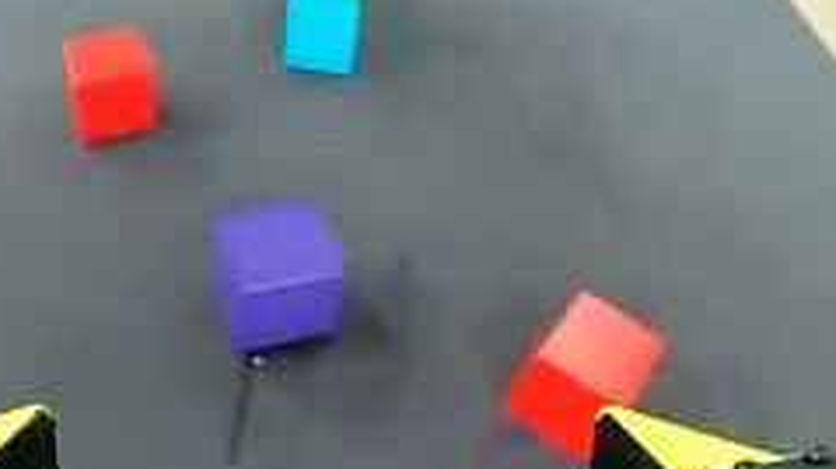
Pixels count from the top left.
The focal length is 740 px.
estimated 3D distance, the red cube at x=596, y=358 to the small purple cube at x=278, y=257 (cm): 9.0
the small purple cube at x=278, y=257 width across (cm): 3.4
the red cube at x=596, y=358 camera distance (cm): 18.3
